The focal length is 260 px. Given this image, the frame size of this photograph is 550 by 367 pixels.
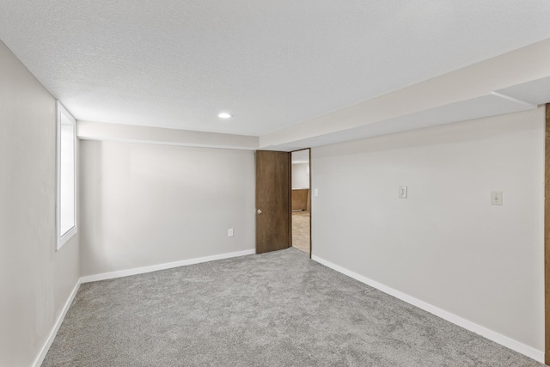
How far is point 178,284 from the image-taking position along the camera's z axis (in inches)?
136

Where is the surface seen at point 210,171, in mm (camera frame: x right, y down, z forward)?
(-1083, -203, 4398)

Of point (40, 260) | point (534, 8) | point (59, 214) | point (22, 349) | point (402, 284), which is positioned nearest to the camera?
point (534, 8)

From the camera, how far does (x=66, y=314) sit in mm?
2654

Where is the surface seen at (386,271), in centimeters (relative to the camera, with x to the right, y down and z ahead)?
(136, 107, 319)

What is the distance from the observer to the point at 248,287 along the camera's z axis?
131 inches

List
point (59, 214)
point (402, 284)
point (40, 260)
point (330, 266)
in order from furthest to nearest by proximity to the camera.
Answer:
point (330, 266) > point (402, 284) > point (59, 214) > point (40, 260)

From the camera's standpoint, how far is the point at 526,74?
151cm

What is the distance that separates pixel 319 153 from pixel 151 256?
10.1 ft

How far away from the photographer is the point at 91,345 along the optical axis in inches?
85.5

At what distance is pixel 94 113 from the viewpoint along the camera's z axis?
2928mm

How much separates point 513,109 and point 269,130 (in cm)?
275

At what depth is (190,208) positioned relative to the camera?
13.9 ft

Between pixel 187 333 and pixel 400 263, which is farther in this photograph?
pixel 400 263

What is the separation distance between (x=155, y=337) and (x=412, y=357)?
2125 millimetres

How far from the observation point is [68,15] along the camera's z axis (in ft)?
3.90

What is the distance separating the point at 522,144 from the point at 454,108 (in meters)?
0.64

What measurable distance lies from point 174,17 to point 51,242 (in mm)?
2226

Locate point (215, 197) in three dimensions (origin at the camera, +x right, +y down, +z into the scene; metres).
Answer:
(-1.02, 0.24, 4.45)

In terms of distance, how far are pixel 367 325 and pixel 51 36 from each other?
312cm

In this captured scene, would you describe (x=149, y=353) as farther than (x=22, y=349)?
Yes

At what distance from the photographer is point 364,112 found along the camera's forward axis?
255 centimetres

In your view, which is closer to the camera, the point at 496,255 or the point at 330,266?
the point at 496,255
